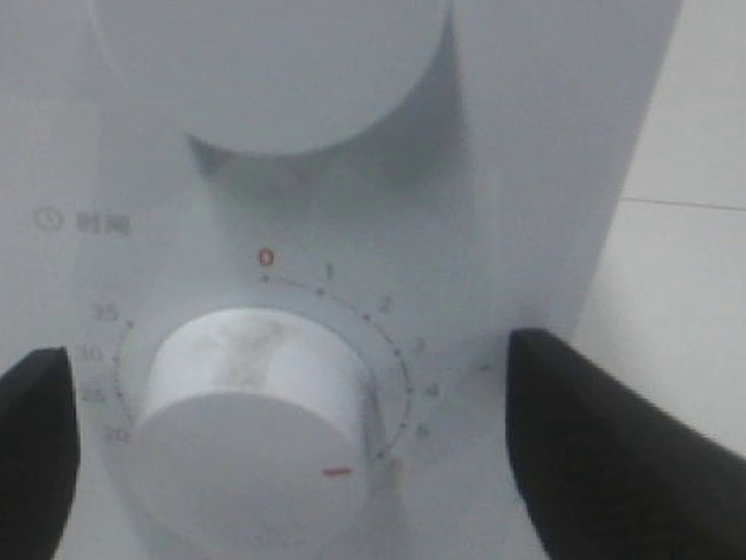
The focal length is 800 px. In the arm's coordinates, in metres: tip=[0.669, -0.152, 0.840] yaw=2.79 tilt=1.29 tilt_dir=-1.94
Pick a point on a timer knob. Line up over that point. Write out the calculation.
Timer knob: pixel (252, 425)
Where the gripper would land: (284, 392)
Offset right in the picture: about -0.005 m
Offset up in the picture: about -0.007 m
Picture right, in the arm's axes = (cos(yaw), sin(yaw)) = (cos(2.79), sin(2.79)) = (-0.939, 0.344)
Picture up, in the arm's axes = (-sin(yaw), cos(yaw)) = (-0.344, -0.939)
Move = offset right * picture right + offset up * picture up = -0.005 * (-0.939, 0.344) + (-0.007) * (-0.344, -0.939) = (0.007, 0.005) m
Target = tip + move = (0.669, -0.152) + (0.007, 0.005) = (0.676, -0.147) m
Distance to move = sqrt(0.007^2 + 0.005^2) = 0.009 m
Lined up before the move (within 0.02 m)? 0.009 < 0.02, so yes
